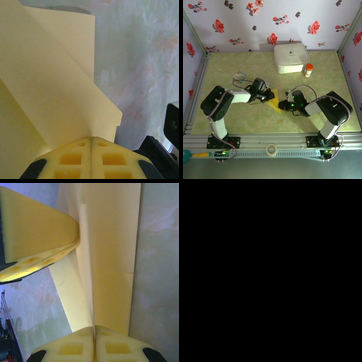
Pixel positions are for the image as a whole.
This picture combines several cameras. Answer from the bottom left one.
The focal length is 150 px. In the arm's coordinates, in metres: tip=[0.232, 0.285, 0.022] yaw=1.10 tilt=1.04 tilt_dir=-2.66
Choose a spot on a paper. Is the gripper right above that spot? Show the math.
Paper: at (110, 259)
Spot straight below the gripper: (108, 330)
Gap right in the image ≈ 0.014 m
Gap up in the image ≈ 0.045 m
Image right, in the arm's axes = (cos(yaw), sin(yaw)) = (cos(1.10), sin(1.10)) = (0.454, 0.891)
Image up, in the arm's axes = (-sin(yaw), cos(yaw)) = (-0.891, 0.454)
Move = gap right × image right + gap up × image up = 0.014 × (0.454, 0.891) + 0.045 × (-0.891, 0.454) = (-0.034, 0.033) m
Target = tip + move = (0.232, 0.285) + (-0.034, 0.033) = (0.198, 0.318) m
Distance to move = √((-0.034)² + 0.033²) = 0.047 m
Lined up (within 0.02 m)? 0.047 ≥ 0.02, so no
